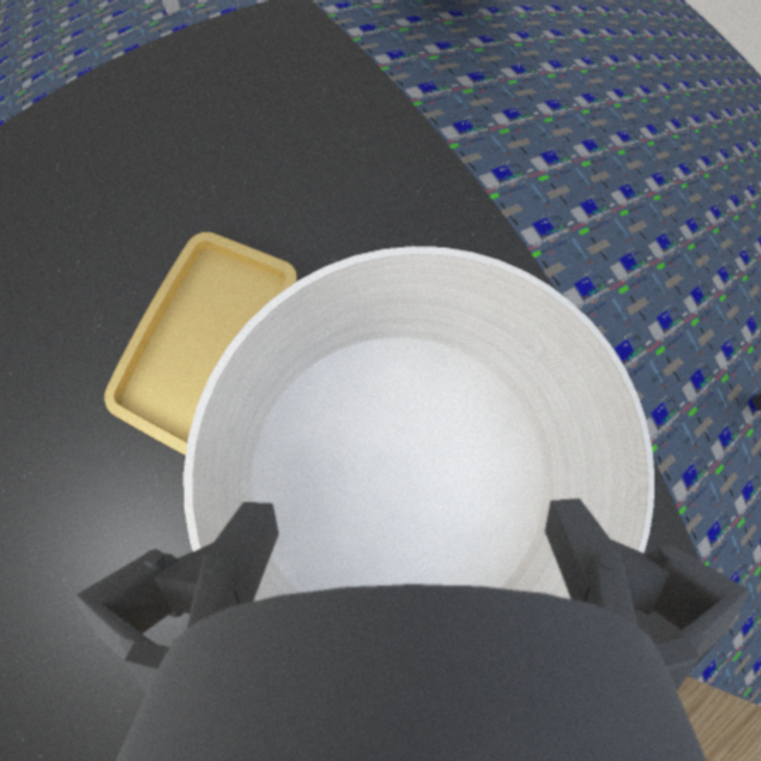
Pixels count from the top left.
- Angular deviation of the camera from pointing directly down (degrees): 14 degrees
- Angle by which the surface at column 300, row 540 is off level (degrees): 0 degrees
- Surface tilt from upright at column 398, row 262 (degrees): 1 degree
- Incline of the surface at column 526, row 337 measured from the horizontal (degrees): 88 degrees
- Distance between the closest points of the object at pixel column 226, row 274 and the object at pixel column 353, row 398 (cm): 1.9 cm
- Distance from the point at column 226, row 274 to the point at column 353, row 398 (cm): 15.0 cm
